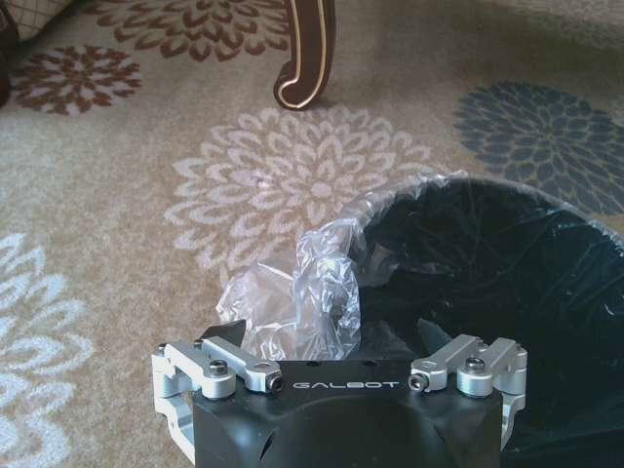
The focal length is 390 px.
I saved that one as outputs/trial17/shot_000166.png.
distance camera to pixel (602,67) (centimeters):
92.2
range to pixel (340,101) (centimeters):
74.0
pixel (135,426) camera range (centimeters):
38.7
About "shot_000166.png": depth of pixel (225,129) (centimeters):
66.4
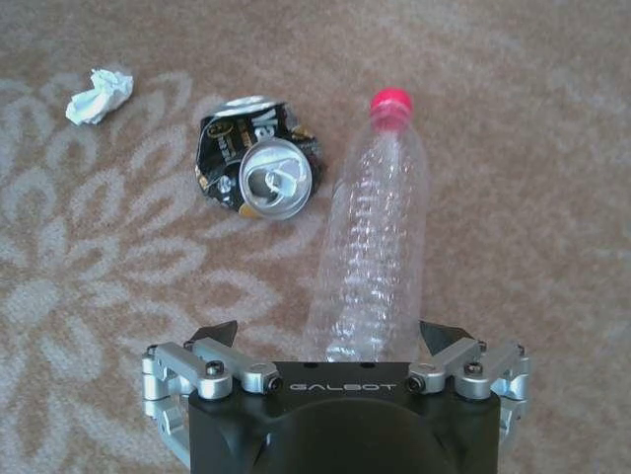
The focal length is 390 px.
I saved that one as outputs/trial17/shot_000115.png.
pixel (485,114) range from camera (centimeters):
35.6
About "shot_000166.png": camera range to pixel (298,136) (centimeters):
67.1
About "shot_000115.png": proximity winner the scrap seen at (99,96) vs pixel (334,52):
scrap seen at (99,96)
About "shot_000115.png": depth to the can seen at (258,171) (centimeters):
26.8
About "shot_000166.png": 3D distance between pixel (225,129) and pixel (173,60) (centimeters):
23.8
